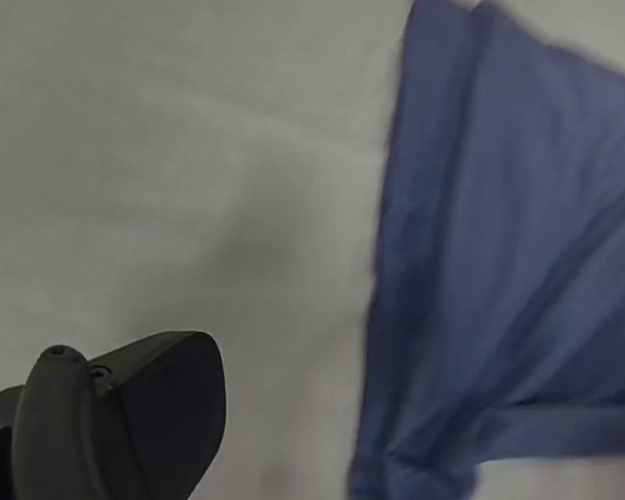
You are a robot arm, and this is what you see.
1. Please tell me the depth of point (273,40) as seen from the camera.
34.3 centimeters
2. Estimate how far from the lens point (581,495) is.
21.8 centimeters
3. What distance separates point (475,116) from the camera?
34.0 centimeters
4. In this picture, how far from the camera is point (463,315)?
26.1 centimeters
